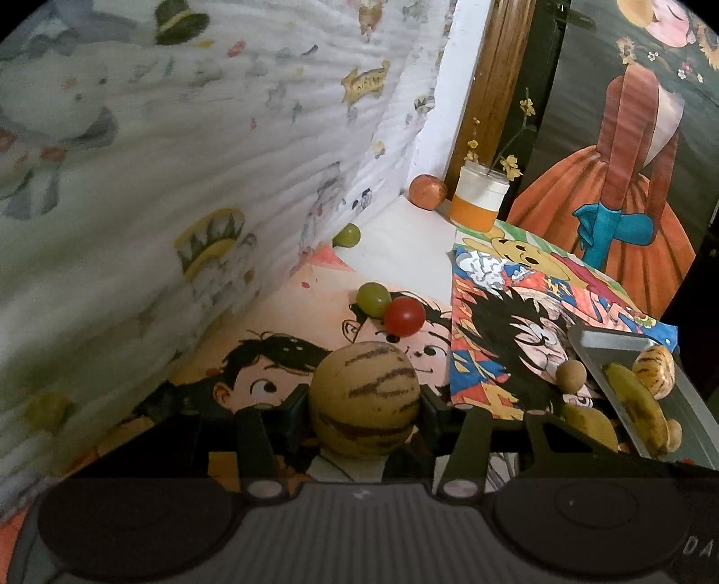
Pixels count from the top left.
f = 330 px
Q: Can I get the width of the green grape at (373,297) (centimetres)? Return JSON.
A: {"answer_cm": 2.5}
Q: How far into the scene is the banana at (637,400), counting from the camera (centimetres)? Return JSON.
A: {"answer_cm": 20.1}
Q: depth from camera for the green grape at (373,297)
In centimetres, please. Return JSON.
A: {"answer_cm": 23.9}
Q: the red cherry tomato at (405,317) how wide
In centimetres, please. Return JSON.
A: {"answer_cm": 2.8}
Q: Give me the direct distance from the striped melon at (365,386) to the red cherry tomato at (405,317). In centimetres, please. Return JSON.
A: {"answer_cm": 11.1}
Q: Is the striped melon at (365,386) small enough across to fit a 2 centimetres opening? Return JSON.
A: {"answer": false}
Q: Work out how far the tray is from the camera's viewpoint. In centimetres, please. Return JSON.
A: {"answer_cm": 29.4}
